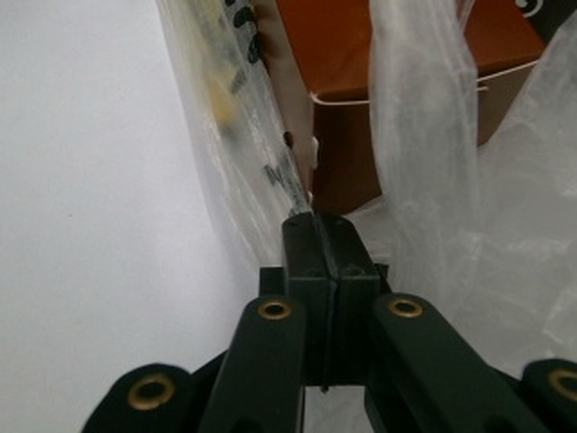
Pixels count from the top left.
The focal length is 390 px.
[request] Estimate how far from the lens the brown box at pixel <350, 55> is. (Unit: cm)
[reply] I'd estimate 6.9 cm.
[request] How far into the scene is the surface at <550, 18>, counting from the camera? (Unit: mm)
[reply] Its depth is about 86 mm.
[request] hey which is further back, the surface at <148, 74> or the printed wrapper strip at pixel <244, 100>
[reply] I think the surface at <148, 74>.
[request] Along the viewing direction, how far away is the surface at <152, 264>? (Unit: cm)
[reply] It's 11.6 cm away.
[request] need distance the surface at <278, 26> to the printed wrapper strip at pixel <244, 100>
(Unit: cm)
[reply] I'd say 5.0 cm.
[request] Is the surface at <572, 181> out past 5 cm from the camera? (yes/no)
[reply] yes
